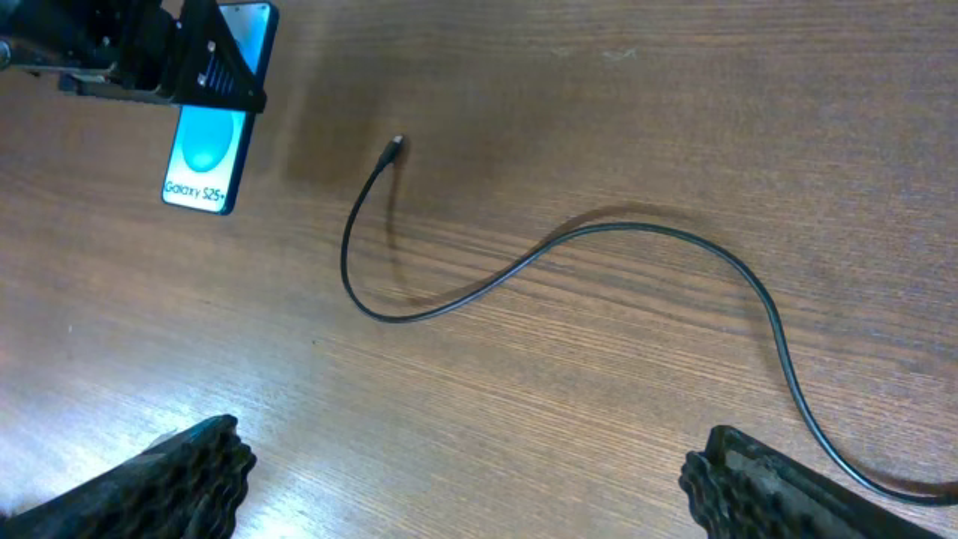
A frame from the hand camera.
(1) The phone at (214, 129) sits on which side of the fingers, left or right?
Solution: left
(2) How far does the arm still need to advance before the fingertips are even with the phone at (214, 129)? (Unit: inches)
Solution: 11.5
